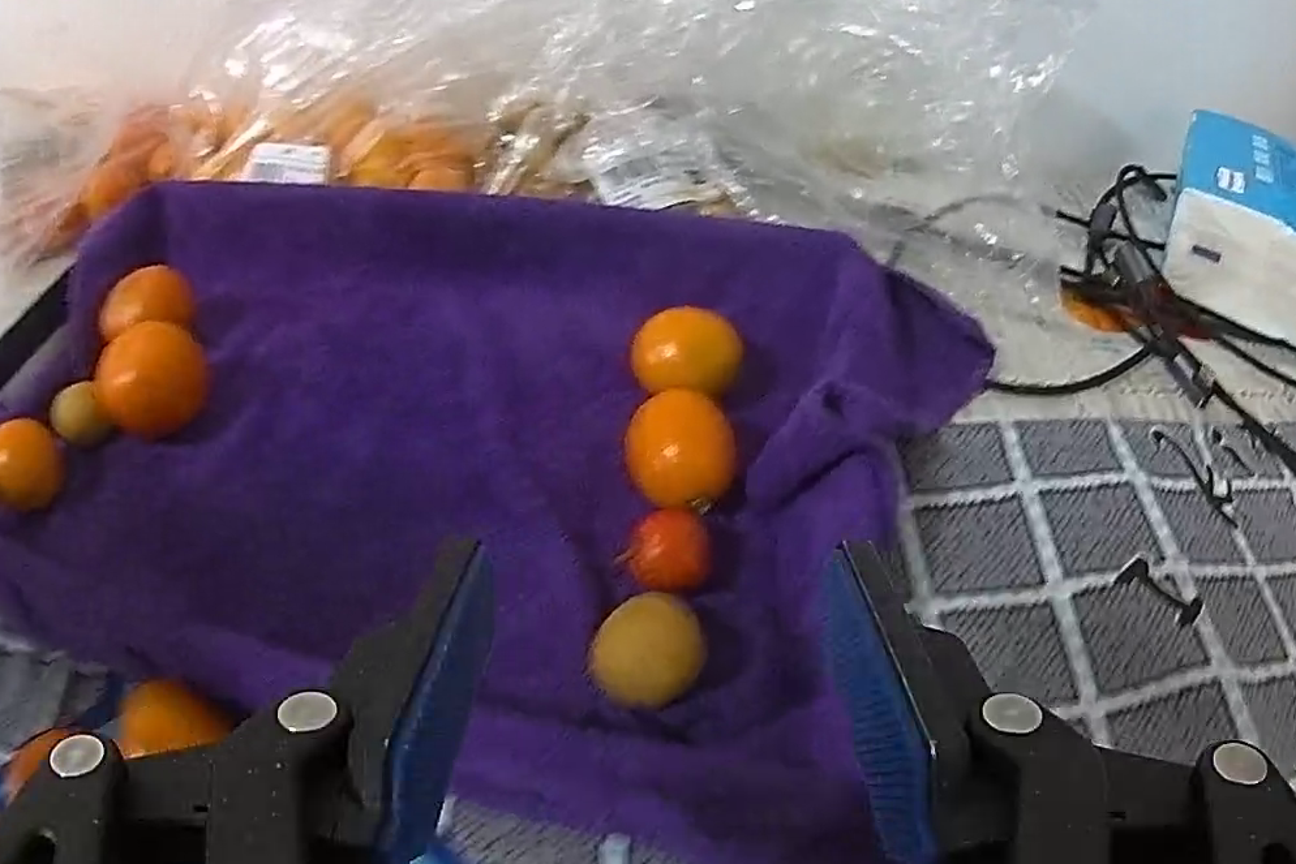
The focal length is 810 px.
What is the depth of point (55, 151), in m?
0.334
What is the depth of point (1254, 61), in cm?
38.0
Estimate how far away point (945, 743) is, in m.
0.071
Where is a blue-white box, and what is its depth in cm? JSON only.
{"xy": [1253, 244], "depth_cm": 28.8}
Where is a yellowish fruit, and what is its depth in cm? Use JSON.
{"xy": [647, 648], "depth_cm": 17.8}
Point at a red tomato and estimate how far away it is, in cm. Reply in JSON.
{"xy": [673, 550], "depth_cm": 20.3}
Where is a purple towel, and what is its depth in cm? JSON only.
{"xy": [436, 355], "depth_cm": 28.5}
